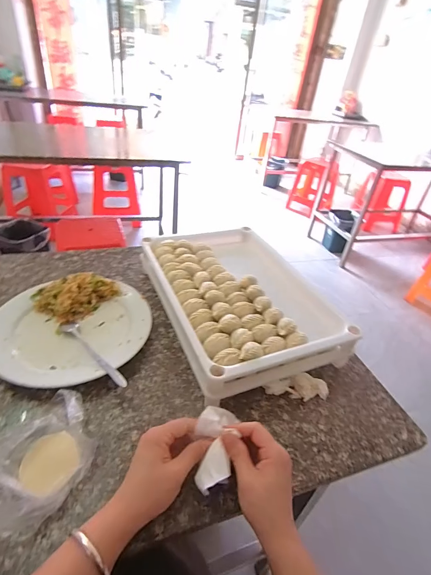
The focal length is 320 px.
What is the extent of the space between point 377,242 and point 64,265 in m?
2.38

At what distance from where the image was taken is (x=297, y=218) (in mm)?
2715

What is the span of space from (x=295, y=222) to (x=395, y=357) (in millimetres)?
1409

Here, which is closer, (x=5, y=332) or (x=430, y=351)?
(x=5, y=332)

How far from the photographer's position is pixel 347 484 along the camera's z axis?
4.054 feet

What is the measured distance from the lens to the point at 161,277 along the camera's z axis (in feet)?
1.86

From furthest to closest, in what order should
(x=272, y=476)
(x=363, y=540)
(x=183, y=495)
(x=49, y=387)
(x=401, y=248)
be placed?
1. (x=401, y=248)
2. (x=363, y=540)
3. (x=49, y=387)
4. (x=183, y=495)
5. (x=272, y=476)

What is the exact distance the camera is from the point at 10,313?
53.3cm

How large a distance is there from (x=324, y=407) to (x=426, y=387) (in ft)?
4.58

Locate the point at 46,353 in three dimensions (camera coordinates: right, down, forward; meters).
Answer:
(-0.257, 0.101, 0.490)

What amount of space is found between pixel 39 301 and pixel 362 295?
1742mm

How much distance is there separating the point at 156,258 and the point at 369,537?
122.4 centimetres

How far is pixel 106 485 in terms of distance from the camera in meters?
0.38

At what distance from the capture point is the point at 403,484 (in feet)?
4.04

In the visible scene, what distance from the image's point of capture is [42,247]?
1.70 m

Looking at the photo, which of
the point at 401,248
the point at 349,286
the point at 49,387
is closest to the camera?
the point at 49,387

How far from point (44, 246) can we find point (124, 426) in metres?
1.56

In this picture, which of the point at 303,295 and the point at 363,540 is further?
the point at 363,540

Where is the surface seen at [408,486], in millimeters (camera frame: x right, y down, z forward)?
(733, 754, 1223)

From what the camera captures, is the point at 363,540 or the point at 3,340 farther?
the point at 363,540

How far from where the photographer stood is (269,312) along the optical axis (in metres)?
0.51

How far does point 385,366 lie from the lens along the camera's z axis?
5.551ft

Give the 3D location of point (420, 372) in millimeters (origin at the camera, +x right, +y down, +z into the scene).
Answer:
(1018, 421, 1596)
